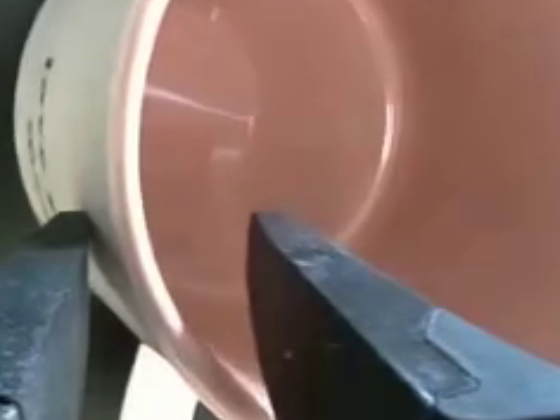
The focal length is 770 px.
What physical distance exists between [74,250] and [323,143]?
0.091 metres

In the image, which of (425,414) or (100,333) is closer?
(425,414)

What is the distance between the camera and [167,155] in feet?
0.537

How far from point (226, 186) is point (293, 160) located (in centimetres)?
1.5

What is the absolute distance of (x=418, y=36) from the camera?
161 mm

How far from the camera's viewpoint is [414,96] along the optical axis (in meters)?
0.167

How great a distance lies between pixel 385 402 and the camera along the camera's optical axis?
0.070m

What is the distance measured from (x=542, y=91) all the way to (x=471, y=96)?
0.015 metres

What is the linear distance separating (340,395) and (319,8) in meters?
0.104

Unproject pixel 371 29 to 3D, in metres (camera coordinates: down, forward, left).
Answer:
(-0.038, 0.167, -0.018)

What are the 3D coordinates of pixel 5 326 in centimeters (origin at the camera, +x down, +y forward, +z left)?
(1.1, 6.9, 2.5)

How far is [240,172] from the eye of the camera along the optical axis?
0.169 m

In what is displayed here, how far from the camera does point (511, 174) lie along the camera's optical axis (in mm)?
149

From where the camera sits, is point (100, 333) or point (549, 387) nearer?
point (549, 387)

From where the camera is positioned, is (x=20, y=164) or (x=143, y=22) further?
(x=20, y=164)

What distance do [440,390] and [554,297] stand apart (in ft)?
0.256

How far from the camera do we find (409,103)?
0.169 metres

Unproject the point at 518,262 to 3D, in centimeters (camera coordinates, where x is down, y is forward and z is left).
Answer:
(0.8, 14.4, -3.9)

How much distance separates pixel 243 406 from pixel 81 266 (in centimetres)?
2.7

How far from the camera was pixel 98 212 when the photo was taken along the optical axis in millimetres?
92

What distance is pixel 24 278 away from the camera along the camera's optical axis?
3.16 inches
